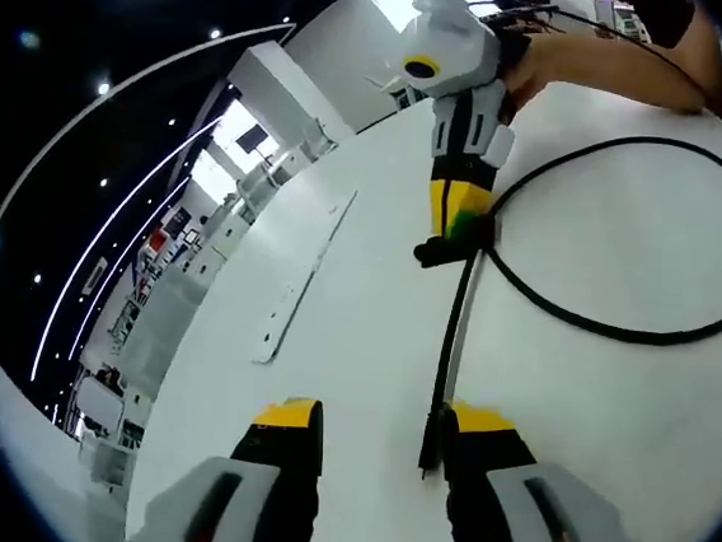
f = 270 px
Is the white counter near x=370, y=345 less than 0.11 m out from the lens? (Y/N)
N
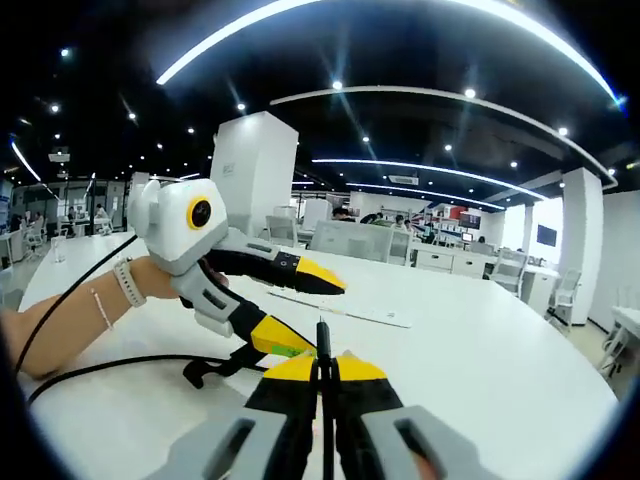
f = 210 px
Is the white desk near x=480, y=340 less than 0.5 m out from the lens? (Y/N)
Y
